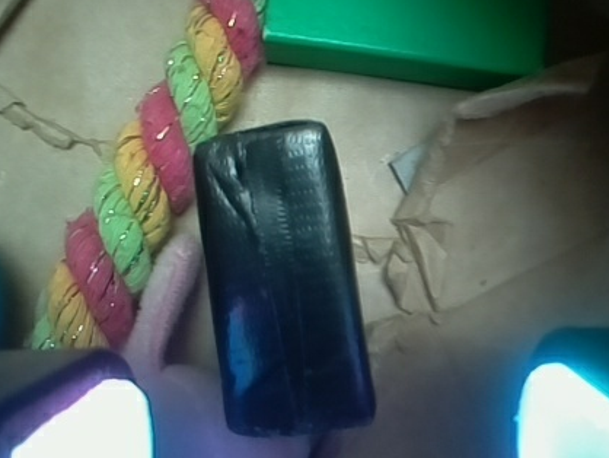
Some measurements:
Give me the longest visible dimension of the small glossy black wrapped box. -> 4.6 cm
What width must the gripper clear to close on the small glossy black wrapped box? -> 2.1 cm
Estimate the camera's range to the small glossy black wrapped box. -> 6.9 cm
